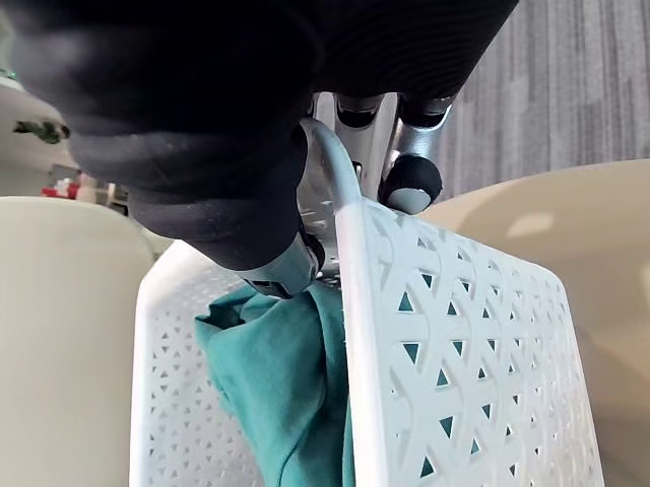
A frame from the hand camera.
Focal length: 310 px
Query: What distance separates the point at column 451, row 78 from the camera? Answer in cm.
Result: 8.0 cm
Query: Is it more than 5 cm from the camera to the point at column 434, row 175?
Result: Yes
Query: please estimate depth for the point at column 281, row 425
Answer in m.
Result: 0.129 m
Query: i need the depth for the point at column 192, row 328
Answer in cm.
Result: 25.2 cm
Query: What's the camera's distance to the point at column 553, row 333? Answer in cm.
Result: 13.6 cm
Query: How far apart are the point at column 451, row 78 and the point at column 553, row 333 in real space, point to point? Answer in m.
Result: 0.120 m
